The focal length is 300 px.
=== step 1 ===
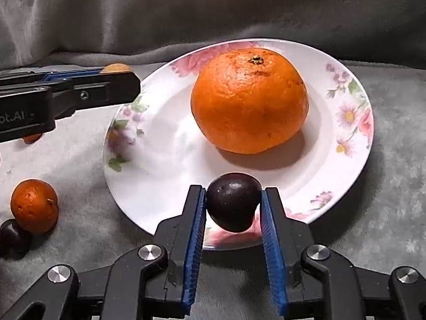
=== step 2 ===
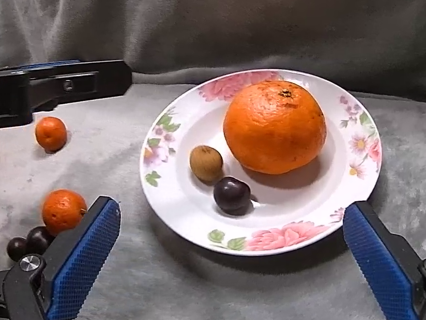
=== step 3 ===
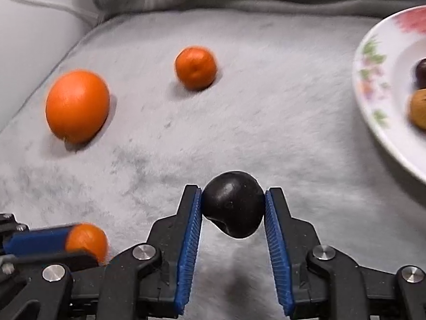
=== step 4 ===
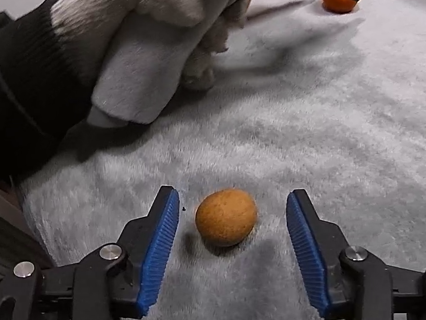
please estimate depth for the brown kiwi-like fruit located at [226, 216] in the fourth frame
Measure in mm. 123 millimetres
